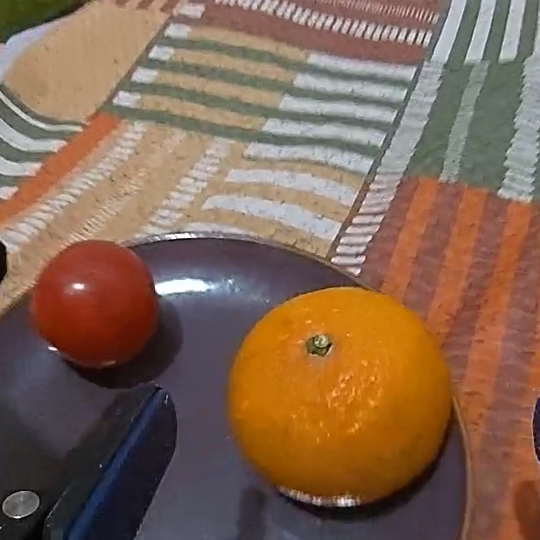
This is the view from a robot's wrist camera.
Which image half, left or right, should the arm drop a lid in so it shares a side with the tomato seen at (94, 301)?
left

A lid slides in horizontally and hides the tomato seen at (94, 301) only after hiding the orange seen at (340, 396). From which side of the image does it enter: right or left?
right

